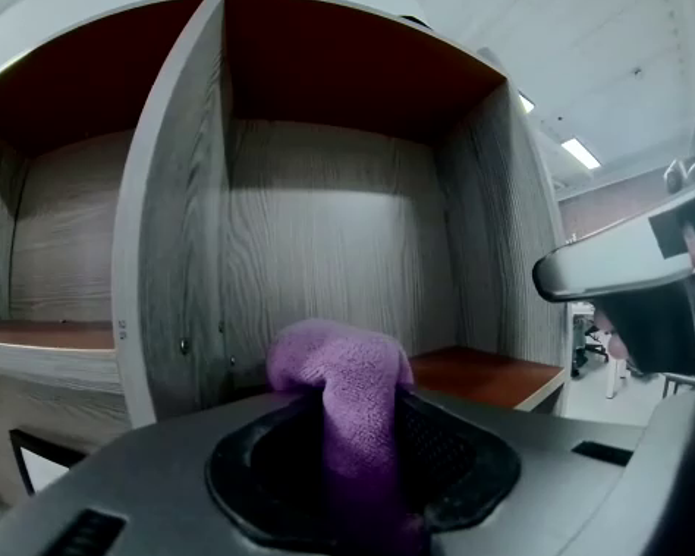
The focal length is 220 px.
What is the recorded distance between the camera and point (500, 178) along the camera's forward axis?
0.174m

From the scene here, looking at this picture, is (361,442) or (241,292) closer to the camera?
(361,442)

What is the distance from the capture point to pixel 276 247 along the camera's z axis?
0.199m

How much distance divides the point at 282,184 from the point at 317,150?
56 mm

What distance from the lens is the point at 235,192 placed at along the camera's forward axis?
7.54 inches

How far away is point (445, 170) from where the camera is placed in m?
0.249

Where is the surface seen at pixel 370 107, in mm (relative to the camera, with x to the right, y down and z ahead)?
(23, -180, 198)

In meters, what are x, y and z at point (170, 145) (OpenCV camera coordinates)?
(-0.077, -0.057, 0.073)

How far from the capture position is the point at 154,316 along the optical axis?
6.7cm

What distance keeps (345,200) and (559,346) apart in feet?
0.783

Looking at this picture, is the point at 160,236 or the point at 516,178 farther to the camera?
the point at 516,178

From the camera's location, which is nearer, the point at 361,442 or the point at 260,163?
the point at 361,442

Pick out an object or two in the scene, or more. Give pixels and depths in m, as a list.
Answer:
- grey wood-grain shelf (329,220): 0.216 m
- purple cloth (339,390): 0.086 m

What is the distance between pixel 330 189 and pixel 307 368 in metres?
0.181

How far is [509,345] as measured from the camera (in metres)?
0.179

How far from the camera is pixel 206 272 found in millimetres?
128

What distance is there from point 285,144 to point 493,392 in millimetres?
287

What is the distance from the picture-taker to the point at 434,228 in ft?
0.831
